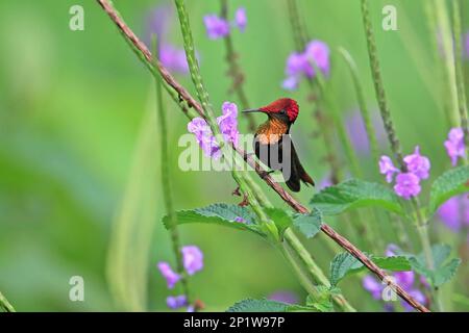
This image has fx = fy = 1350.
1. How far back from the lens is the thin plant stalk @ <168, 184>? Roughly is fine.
805 mm.
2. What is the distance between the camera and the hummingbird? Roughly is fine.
753 mm.
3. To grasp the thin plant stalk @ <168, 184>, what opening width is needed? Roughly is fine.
5 mm.
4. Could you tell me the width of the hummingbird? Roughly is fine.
21 mm.
